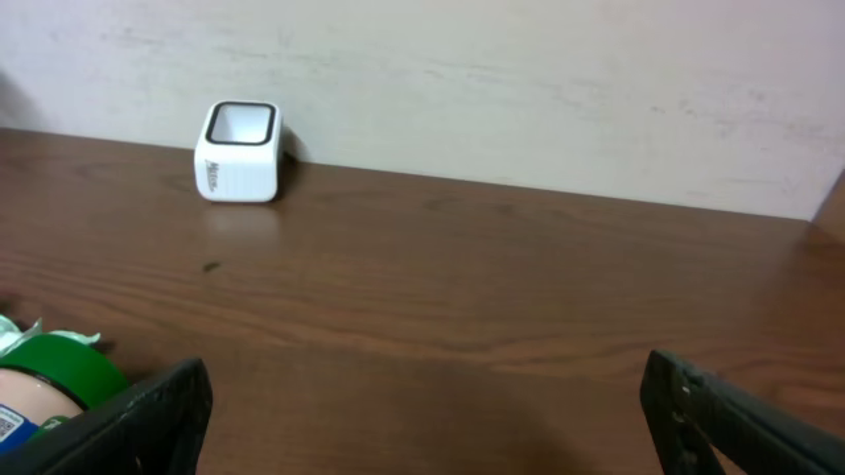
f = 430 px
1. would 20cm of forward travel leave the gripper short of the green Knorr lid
No
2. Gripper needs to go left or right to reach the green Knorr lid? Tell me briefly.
Pretty sure it's left.
